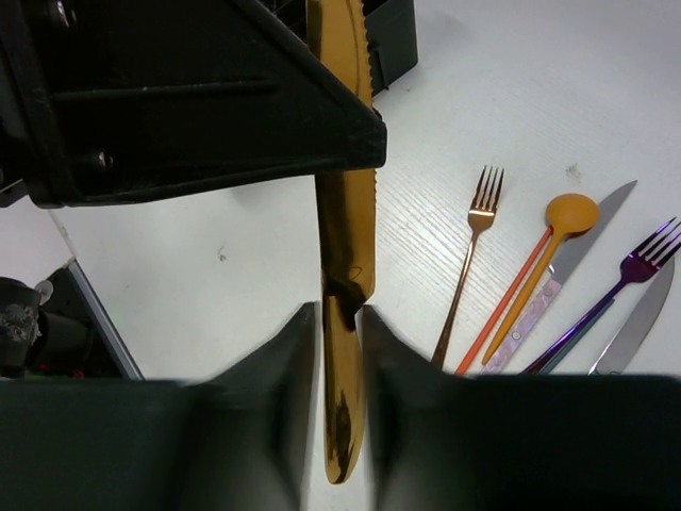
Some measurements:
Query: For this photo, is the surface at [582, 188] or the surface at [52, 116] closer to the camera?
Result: The surface at [52, 116]
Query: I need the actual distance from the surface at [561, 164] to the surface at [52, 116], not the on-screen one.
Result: About 40.9 cm
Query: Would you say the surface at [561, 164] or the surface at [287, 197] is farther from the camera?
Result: The surface at [287, 197]
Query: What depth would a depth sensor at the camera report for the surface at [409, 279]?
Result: About 38.8 cm
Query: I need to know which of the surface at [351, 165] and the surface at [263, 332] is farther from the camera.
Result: The surface at [263, 332]
